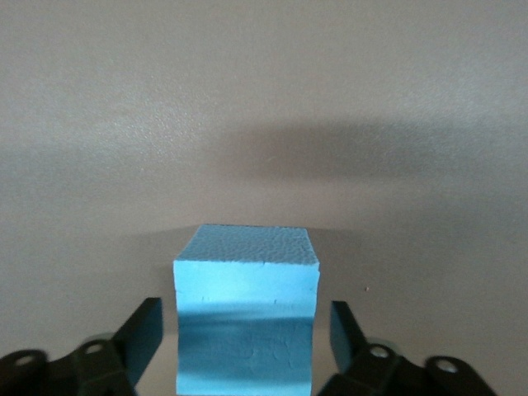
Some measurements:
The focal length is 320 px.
how far is the blue block off the gripper line vertically in the hand cam
A rough figure will do. Answer in a sentence.
In the wrist camera image, the vertical offset of the blue block from the gripper's pointing line is 26 mm up.
